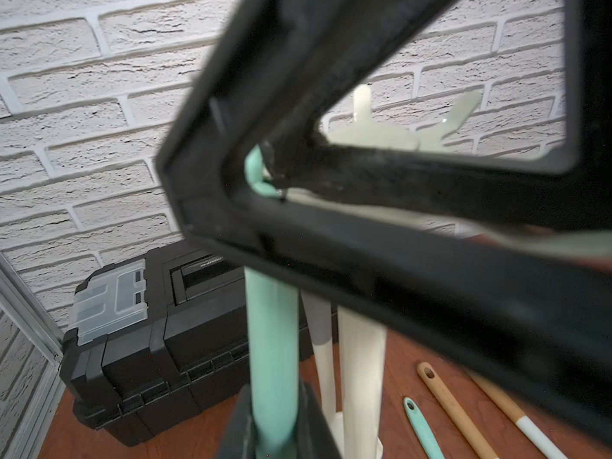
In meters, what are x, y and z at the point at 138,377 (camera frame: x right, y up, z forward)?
(-0.204, -0.168, 0.335)

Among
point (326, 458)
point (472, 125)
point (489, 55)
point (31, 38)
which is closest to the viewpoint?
point (326, 458)

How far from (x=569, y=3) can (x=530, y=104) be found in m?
0.717

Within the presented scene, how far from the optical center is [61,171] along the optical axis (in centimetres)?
42.7

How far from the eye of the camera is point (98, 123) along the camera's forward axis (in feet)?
1.351

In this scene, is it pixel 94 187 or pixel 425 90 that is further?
pixel 425 90

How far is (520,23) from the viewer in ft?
1.754

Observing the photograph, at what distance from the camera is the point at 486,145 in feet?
2.110

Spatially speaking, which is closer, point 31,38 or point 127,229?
point 31,38

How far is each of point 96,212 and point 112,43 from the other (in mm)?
255

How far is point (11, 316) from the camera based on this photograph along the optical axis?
1.399ft

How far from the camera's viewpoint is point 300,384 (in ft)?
0.284

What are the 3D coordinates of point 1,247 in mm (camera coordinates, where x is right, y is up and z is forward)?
(-524, -29, 448)

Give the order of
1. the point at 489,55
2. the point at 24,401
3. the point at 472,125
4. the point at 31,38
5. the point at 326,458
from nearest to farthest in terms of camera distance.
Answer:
1. the point at 326,458
2. the point at 31,38
3. the point at 24,401
4. the point at 489,55
5. the point at 472,125

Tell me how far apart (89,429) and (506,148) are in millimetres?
914

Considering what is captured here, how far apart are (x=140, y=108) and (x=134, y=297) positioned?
10.41 inches

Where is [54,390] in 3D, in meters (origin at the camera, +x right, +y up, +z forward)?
(-0.460, -0.274, 0.485)

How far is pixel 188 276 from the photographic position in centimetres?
40.3

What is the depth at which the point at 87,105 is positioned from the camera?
1.300 ft

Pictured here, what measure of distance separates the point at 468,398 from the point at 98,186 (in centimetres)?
63.7

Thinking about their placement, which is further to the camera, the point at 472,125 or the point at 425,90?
the point at 472,125

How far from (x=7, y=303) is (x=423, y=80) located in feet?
2.561

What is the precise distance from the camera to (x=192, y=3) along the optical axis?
0.380m
